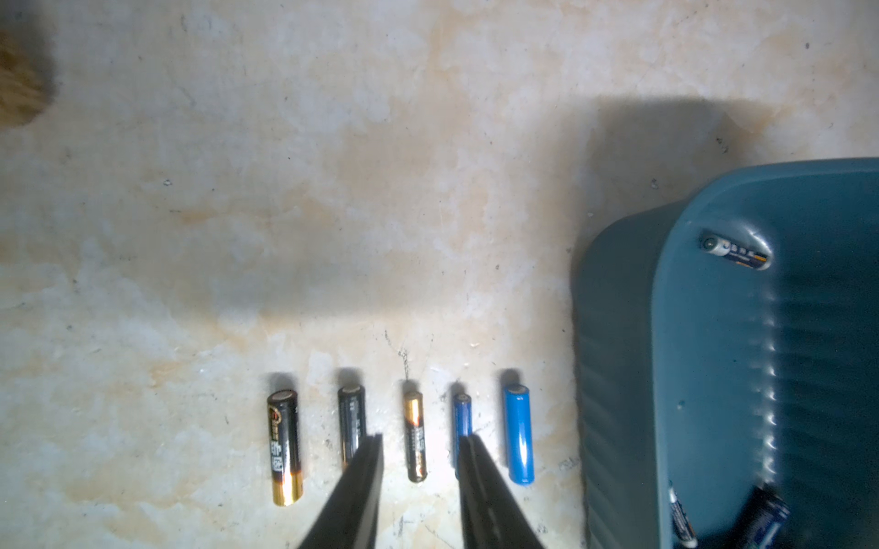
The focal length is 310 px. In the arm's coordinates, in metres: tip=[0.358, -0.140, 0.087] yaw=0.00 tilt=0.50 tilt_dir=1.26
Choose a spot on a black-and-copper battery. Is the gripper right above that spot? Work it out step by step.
Black-and-copper battery: pixel (285, 399)
Going straight down, the gripper lands at: (408, 375)
Error right in the image ≈ -0.060 m
Error up in the image ≈ -0.005 m
Image right, in the arm's axes = (cos(yaw), sin(yaw)) = (cos(0.00), sin(0.00)) = (1.000, 0.000)
Image up, in the arm's axes = (-sin(yaw), cos(yaw)) = (0.000, 1.000)
Move = error right × image right + error up × image up = -0.060 × (1.000, 0.000) + (-0.005) × (0.000, 1.000) = (-0.060, -0.005) m
New position = tip + move = (0.358, -0.140) + (-0.060, -0.005) = (0.298, -0.145) m
Length of the move = √((-0.060)² + (-0.005)²) = 0.060 m
Lined up (within 0.02 m)? 0.060 ≥ 0.02, so no
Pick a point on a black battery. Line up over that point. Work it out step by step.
Black battery: pixel (352, 395)
Going straight down, the gripper lands at: (408, 375)
Error right in the image ≈ -0.029 m
Error up in the image ≈ -0.004 m
Image right, in the arm's axes = (cos(yaw), sin(yaw)) = (cos(0.00), sin(0.00)) = (1.000, 0.000)
Image up, in the arm's axes = (-sin(yaw), cos(yaw)) = (0.000, 1.000)
Move = error right × image right + error up × image up = -0.029 × (1.000, 0.000) + (-0.004) × (0.000, 1.000) = (-0.029, -0.004) m
New position = tip + move = (0.358, -0.140) + (-0.029, -0.004) = (0.329, -0.144) m
Length of the move = √((-0.029)² + (-0.004)²) = 0.029 m
Lined up already (within 0.02 m)? 0.029 ≥ 0.02, so no
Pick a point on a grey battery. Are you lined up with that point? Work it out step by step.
Grey battery: pixel (715, 244)
Going straight down, the gripper lands at: (408, 375)
Error right in the image ≈ 0.180 m
Error up in the image ≈ 0.067 m
Image right, in the arm's axes = (cos(yaw), sin(yaw)) = (cos(0.00), sin(0.00)) = (1.000, 0.000)
Image up, in the arm's axes = (-sin(yaw), cos(yaw)) = (0.000, 1.000)
Move = error right × image right + error up × image up = 0.180 × (1.000, 0.000) + 0.067 × (0.000, 1.000) = (0.180, 0.067) m
New position = tip + move = (0.358, -0.140) + (0.180, 0.067) = (0.538, -0.073) m
Length of the move = √(0.180² + 0.067²) = 0.192 m
Lined up (within 0.02 m)? 0.192 ≥ 0.02, so no
